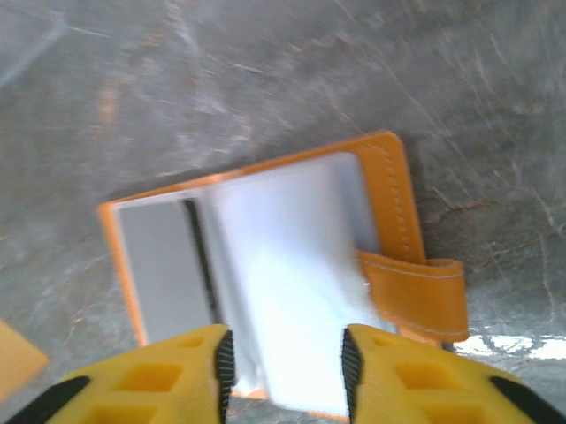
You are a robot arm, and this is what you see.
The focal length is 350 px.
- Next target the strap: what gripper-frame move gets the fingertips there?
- 4.0 cm to the right, 0.4 cm up and 1.2 cm forward, relative to the hand.
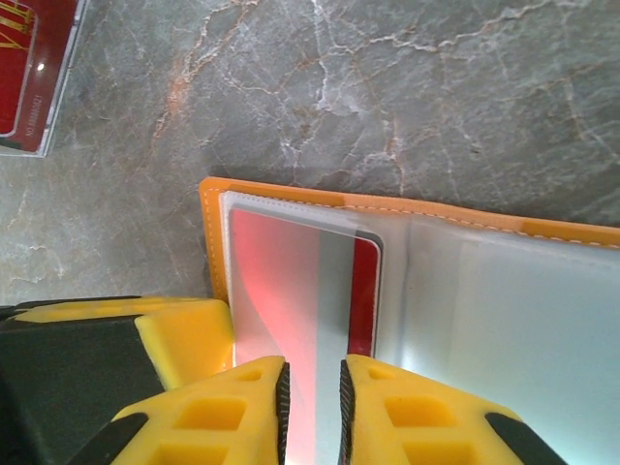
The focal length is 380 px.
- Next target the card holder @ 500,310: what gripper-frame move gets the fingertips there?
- 4.2 cm to the right, 1.8 cm up and 0.0 cm forward, relative to the hand.
